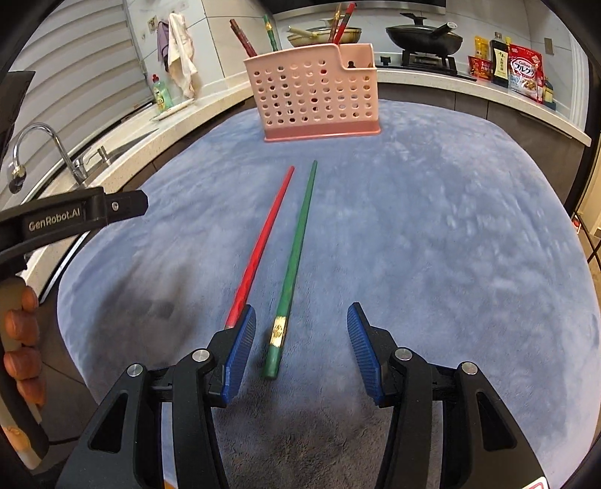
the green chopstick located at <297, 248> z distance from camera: 183 millimetres
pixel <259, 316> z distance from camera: 154 millimetres
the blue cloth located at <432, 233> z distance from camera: 172 millimetres
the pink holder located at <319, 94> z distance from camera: 272 millimetres
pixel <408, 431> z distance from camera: 44 millimetres
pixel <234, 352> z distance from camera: 83 millimetres
